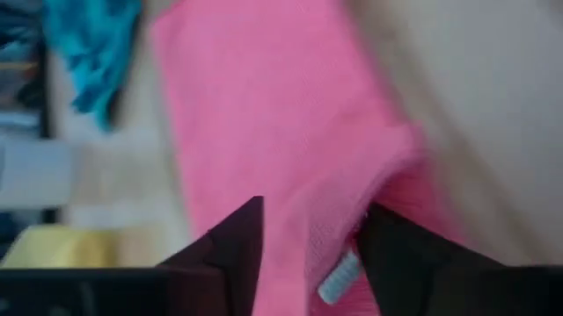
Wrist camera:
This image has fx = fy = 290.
[request] Point (x=107, y=28) is how far from the camera? Tell me briefly.
[reply] I'd say 31.5 centimetres.
[request] Point (x=193, y=255) is how far from the camera? Tell me briefly.
[reply] I'd say 6.2 centimetres.
[request] Point (x=192, y=107) is how far from the camera? Tell me briefly.
[reply] I'd say 21.0 centimetres.
[request] Point (x=259, y=247) is how far from the camera? Tell me briefly.
[reply] I'd say 9.2 centimetres.
[request] Point (x=86, y=189) is how far from the camera? Tell me briefly.
[reply] I'd say 36.1 centimetres.
